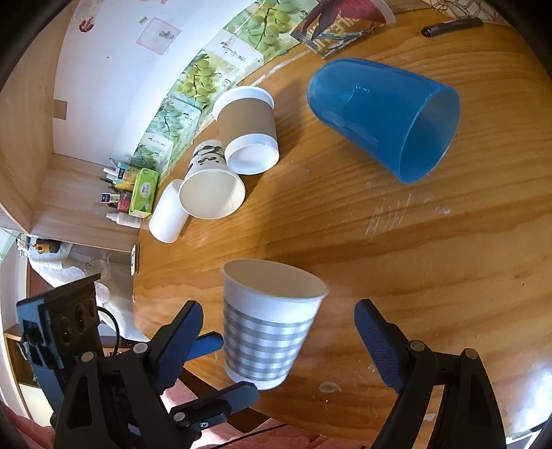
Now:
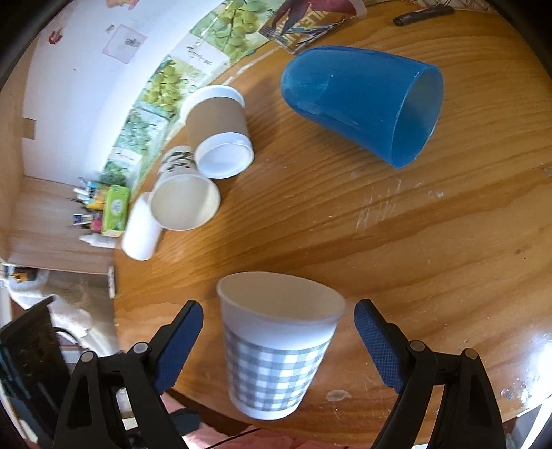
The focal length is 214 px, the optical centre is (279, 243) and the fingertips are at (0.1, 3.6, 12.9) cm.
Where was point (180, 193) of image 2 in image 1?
[208, 186]
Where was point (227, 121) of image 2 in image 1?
[256, 122]
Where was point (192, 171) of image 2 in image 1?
[221, 166]
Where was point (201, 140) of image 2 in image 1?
[231, 138]
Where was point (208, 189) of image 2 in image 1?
[235, 184]
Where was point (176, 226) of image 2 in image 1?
[202, 215]
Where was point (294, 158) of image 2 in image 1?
[316, 162]
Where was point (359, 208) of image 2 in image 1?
[370, 216]
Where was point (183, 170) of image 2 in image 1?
[212, 164]
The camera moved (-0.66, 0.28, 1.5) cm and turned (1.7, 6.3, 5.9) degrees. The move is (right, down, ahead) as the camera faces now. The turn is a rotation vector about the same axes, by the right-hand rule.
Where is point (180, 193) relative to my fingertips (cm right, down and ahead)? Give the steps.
In image 1: (208, 186)
Lens distortion: too large to triangulate
Estimated depth ≈ 18.5 cm
Right of the camera ≈ -9.5 cm
Down from the camera ≈ -4.7 cm
From the fingertips = (right, down, depth) − fingertips = (-9.5, -4.7, 18.5) − (0.1, 3.6, 12.9) = (-9.6, -8.3, 5.6) cm
Between the fingers? no
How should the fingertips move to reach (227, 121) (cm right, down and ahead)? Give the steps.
In image 1: (256, 122)
Lens distortion: too large to triangulate
Estimated depth ≈ 16.3 cm
Right of the camera ≈ -4.6 cm
Down from the camera ≈ -10.8 cm
From the fingertips = (right, down, depth) − fingertips = (-4.6, -10.8, 16.3) − (0.1, 3.6, 12.9) = (-4.7, -14.4, 3.4) cm
Between the fingers? no
